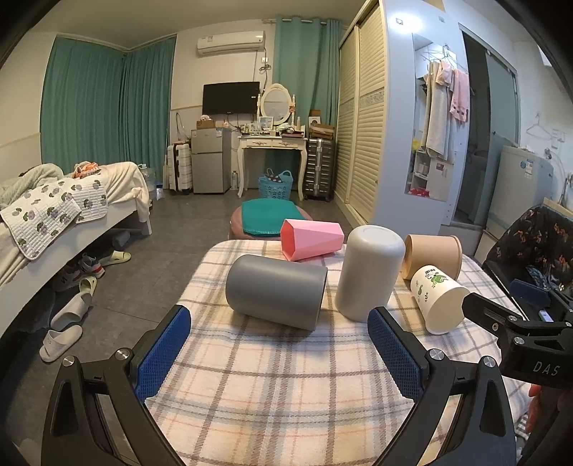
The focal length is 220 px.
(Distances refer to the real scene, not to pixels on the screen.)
- How far from pixel (307, 133) is pixel (245, 128)? Round it.
- 74 cm
- Measured from the camera, is pixel (354, 172) farther than pixel (245, 128)? (yes/no)
- no
- Tell me how far into the scene pixel (182, 119) sits, measured from the camera. Round it.
- 247 cm
- how far away is pixel (290, 370) from pixel (243, 78)
Round it.
- 302 cm
- Camera distance of pixel (307, 133)? Round it.
- 240 cm
- Guess how far pixel (243, 78) is from the lens. Round it.
- 218 cm
